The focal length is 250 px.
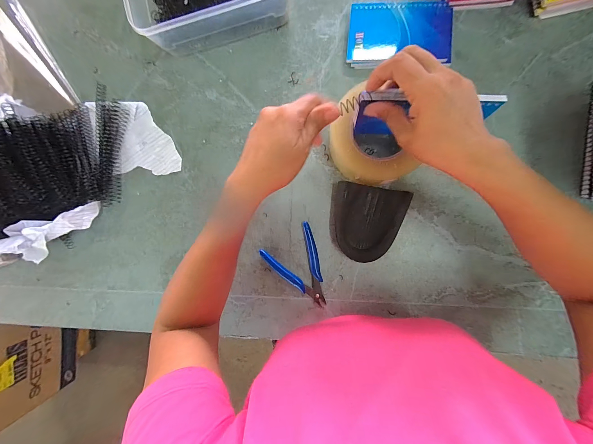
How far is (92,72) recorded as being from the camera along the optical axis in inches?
16.75

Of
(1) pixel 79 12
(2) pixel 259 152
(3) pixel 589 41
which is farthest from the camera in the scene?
(1) pixel 79 12

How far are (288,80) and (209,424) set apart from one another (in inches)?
16.82

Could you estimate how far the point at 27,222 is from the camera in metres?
0.357

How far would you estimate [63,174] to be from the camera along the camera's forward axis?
38.8cm

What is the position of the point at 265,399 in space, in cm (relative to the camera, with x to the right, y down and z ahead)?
(-2.5, 14.2, 19.9)

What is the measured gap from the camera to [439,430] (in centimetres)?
16.3

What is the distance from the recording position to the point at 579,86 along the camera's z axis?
332 mm

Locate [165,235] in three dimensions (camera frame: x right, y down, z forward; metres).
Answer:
(-0.212, 0.023, 0.403)

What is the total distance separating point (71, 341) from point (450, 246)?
1.726 meters

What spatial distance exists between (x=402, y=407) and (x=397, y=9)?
469 mm

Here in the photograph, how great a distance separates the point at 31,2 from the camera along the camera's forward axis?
443 mm

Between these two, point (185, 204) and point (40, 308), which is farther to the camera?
point (40, 308)

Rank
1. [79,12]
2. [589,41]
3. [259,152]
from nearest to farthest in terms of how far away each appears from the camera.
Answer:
1. [259,152]
2. [589,41]
3. [79,12]

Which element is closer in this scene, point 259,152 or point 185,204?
point 259,152

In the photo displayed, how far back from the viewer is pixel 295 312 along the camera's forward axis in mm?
379

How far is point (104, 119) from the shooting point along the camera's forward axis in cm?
40.7

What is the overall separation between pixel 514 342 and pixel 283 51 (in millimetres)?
542

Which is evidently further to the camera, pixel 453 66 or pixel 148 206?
pixel 148 206

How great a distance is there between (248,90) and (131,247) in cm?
31.8

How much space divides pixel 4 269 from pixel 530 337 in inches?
33.24

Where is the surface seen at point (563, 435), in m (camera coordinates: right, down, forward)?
(0.162, 0.129, 0.151)

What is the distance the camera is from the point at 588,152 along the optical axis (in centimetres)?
32.9
